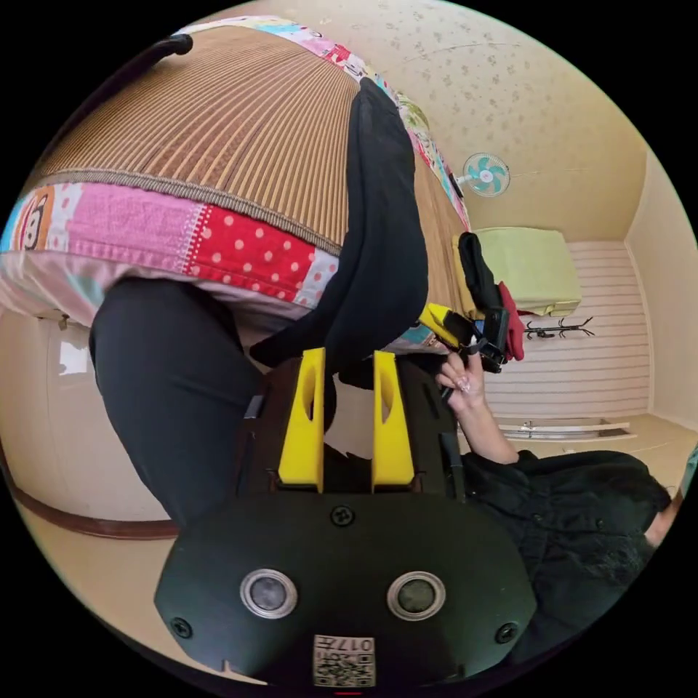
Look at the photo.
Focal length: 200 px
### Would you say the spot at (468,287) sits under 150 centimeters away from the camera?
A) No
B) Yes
B

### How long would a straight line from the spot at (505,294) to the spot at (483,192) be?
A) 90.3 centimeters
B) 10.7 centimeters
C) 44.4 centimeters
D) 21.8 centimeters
A

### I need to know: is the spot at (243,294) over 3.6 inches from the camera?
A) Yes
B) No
A

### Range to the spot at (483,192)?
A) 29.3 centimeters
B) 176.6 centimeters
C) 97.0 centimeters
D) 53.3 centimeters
C

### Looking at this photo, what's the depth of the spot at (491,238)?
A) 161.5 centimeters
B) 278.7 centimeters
A

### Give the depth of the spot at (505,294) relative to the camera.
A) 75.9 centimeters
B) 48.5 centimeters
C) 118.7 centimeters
A

